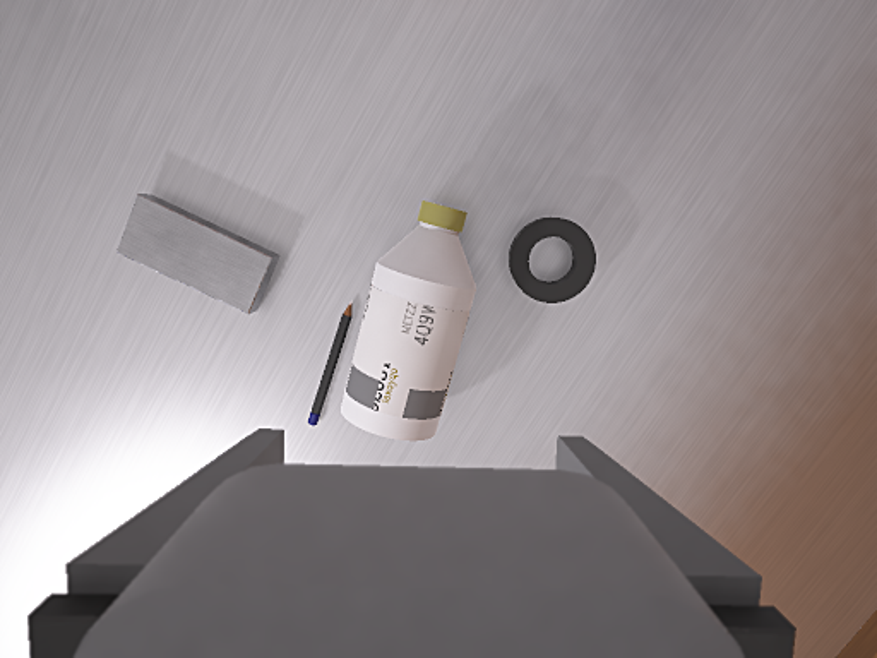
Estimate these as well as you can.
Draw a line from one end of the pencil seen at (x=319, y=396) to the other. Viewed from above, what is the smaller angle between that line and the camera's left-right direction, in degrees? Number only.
71
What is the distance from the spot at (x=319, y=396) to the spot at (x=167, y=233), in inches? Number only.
6.0
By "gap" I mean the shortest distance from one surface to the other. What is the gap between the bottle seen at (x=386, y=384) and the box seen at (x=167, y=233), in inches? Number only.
2.9
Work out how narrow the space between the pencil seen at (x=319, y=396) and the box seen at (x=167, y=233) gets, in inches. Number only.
2.2
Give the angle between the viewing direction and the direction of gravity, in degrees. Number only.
11
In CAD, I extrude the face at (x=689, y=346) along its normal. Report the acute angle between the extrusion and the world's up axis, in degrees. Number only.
0
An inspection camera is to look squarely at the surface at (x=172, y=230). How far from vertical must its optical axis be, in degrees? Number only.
0
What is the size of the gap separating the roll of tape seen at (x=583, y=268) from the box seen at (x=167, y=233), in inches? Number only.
6.3
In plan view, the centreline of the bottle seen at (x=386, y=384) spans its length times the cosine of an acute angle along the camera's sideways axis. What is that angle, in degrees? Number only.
75
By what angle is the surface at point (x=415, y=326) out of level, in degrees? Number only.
4
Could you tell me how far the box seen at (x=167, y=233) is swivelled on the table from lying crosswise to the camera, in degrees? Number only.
25
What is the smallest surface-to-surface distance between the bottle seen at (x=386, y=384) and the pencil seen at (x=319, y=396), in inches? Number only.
0.8
